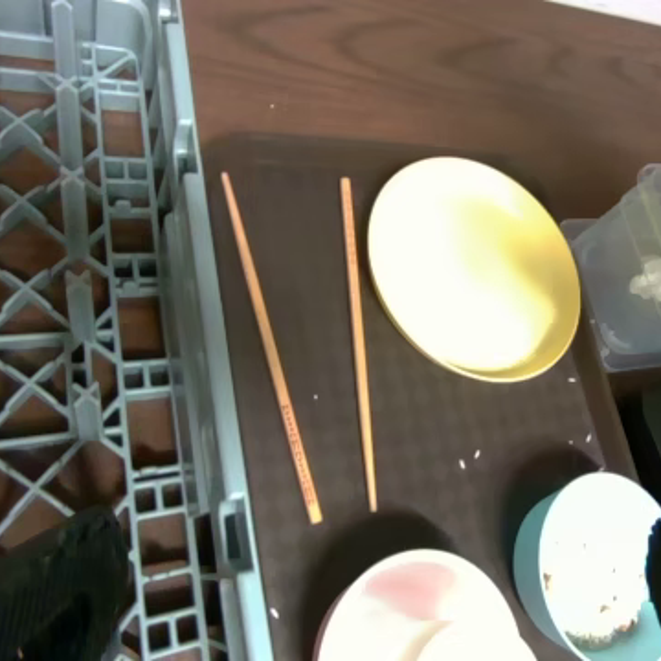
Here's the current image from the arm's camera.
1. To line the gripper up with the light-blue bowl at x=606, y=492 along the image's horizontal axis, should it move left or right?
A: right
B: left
A
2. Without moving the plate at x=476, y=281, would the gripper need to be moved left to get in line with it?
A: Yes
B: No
B
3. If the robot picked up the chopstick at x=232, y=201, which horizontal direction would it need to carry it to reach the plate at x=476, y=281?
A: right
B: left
A
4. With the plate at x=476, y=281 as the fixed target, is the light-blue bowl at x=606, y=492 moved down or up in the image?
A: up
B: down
A
